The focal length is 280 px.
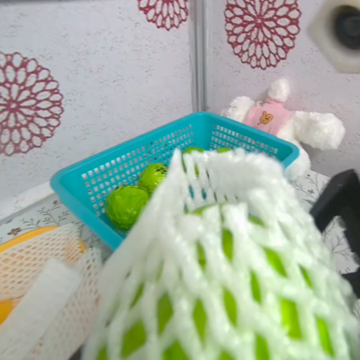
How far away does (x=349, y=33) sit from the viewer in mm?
99

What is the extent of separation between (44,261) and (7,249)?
0.059 m

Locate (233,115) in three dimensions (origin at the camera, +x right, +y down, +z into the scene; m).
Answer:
(0.127, -0.144, 0.657)

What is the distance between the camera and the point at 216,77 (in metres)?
0.771

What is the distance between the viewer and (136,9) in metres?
0.621

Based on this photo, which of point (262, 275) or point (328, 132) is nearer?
point (262, 275)

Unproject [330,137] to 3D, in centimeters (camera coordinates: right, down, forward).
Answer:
(29.3, -7.8, 50.8)

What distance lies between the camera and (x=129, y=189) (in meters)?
0.492

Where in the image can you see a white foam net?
(222, 229)

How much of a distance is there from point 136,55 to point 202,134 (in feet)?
0.732

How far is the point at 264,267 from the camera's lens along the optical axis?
6.2cm

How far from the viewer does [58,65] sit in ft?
1.853

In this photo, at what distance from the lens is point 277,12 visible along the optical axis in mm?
570

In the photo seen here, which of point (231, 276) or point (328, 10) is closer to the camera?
point (231, 276)

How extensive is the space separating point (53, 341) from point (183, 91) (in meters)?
0.630

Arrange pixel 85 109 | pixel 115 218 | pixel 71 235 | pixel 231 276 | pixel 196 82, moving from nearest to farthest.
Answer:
pixel 231 276, pixel 71 235, pixel 115 218, pixel 85 109, pixel 196 82

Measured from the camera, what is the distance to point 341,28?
0.100 metres

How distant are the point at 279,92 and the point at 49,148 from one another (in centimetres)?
49.0
